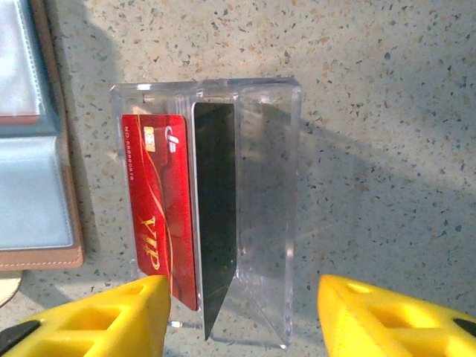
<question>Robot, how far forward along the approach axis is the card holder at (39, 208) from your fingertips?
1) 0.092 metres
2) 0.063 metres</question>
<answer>2</answer>
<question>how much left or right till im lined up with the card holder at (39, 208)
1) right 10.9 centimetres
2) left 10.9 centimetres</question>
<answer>2</answer>
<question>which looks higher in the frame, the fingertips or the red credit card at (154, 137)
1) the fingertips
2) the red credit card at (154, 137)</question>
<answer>2</answer>
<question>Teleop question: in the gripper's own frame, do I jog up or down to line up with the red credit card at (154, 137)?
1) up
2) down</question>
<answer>1</answer>
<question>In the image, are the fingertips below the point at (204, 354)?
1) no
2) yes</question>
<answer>1</answer>
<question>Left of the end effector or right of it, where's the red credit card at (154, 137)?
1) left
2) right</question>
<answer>1</answer>
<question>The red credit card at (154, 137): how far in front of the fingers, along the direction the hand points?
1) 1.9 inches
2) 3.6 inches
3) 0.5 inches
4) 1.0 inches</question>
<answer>1</answer>
